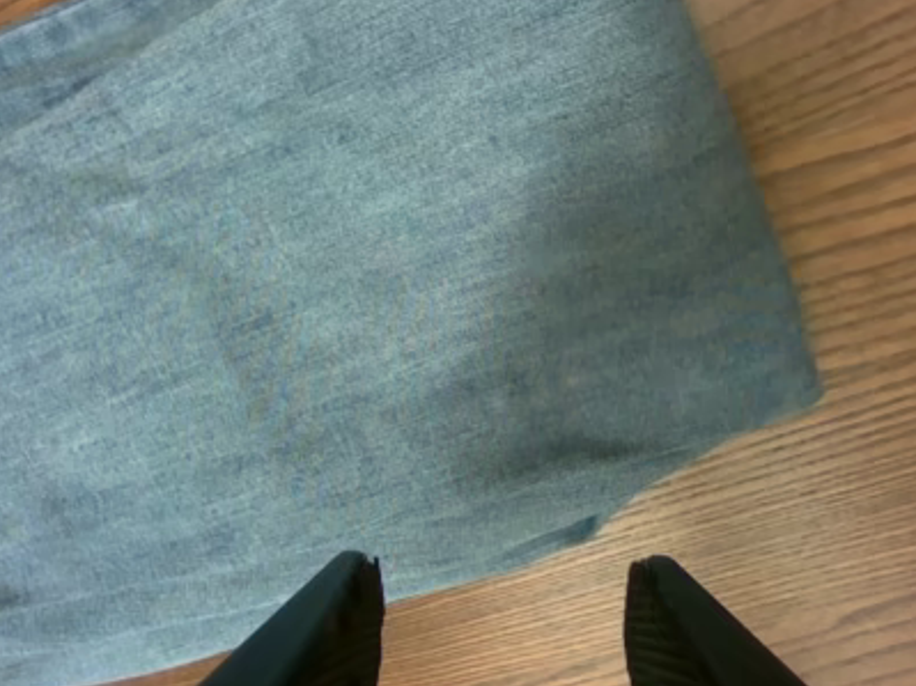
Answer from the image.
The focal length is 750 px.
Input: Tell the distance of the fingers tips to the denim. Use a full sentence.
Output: Measured at the fingertips, my distance to the denim is 7.1 in.
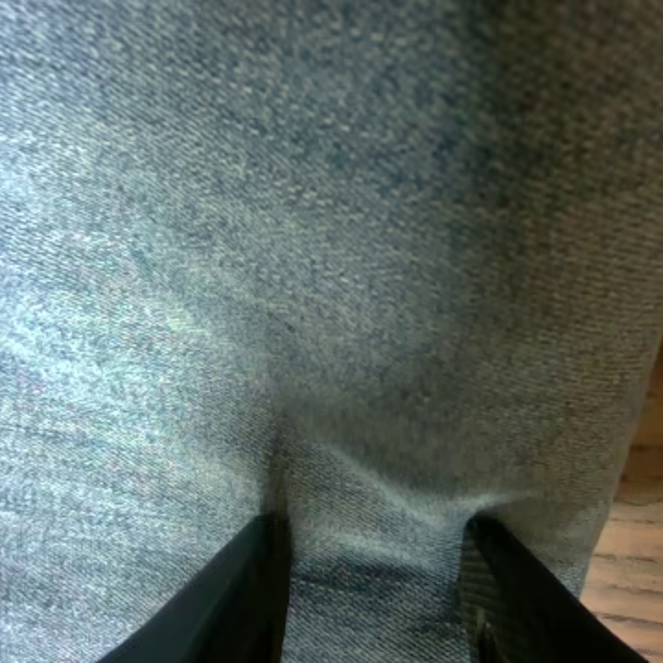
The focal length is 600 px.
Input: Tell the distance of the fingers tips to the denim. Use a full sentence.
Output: Measured at the fingertips, my distance to the denim is 2.1 in.
